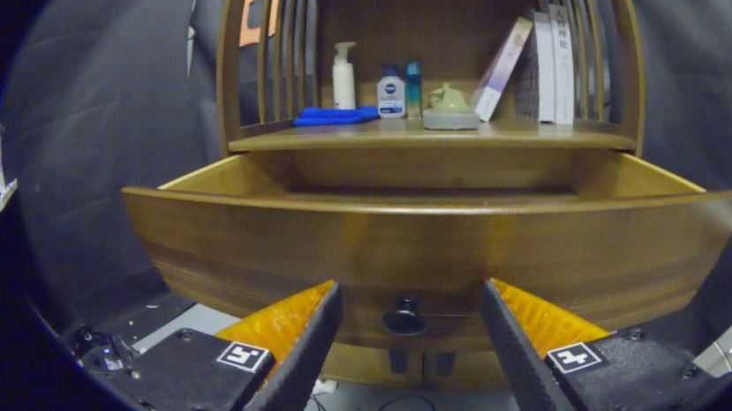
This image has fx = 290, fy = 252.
Operator: How far is the folded blue cloth located at <335, 115> to the slim teal bottle located at <414, 89>? Report lengths in centimetres.
Robot: Looks like 19.1 cm.
Operator: How far is the white pump bottle located at <344, 77> to the countertop located at <551, 135>? Report lengths in centimetres.
Robot: Looks like 43.1 cm.
Operator: How far is the green ornament located at <450, 107> to the surface at <285, 101>? Report lengths in centimetres.
Robot: Looks like 34.3 cm.
Operator: How far is the surface at <286, 115> to the surface at <517, 46>? Report lengths in centimetres.
Robot: Looks like 45.1 cm.
Operator: How far is the surface at <476, 329> to the surface at <299, 213>? Report lengths in centimetres.
Robot: Looks like 14.2 cm.
Operator: How far is the surface at <606, 315> to the surface at <420, 198>? Report lengths in centimetres.
Robot: Looks like 32.5 cm.
Operator: Tell which is farther away: the countertop located at <551, 135> or the white pump bottle located at <344, 77>.
Robot: The white pump bottle is deeper.
Operator: What distance is the surface at <285, 101> from the camera at? Report lengths in centimetres.
Robot: About 51.1 cm.
